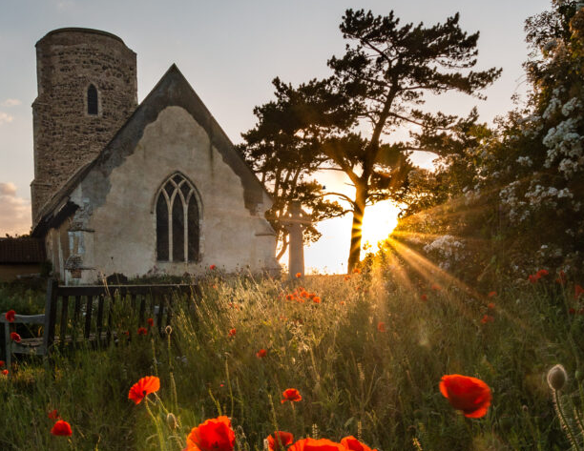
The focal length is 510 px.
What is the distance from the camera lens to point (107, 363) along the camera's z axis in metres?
4.69

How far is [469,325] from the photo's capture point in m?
3.74

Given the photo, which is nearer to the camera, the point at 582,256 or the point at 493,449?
the point at 493,449

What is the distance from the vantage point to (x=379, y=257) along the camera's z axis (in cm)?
742

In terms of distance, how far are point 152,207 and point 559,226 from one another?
12.7 meters

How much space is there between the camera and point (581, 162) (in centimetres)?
497

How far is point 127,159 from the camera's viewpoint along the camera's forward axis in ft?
50.5

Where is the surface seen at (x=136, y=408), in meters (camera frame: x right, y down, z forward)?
(-1.20, 1.42, 3.94)

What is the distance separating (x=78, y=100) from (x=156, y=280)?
46.4 feet

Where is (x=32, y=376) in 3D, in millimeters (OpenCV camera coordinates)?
(-2836, 1659, 5625)

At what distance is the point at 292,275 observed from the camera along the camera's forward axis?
11.7m

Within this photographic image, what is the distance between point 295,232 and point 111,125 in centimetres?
1623

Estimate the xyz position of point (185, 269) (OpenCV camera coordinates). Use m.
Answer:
(-3.34, 1.40, 16.21)

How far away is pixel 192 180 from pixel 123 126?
2.57 m

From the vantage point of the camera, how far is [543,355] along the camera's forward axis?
8.12ft

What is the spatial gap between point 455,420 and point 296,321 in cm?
206

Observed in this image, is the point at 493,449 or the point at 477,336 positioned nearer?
the point at 493,449

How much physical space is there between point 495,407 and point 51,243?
63.9ft

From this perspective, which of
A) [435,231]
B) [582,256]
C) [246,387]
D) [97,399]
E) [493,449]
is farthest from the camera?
[435,231]

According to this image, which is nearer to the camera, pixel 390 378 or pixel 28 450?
pixel 390 378

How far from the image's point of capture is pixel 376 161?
21190 millimetres

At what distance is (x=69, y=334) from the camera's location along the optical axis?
6243 millimetres

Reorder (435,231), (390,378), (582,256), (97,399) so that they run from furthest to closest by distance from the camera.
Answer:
(435,231) > (582,256) > (97,399) > (390,378)
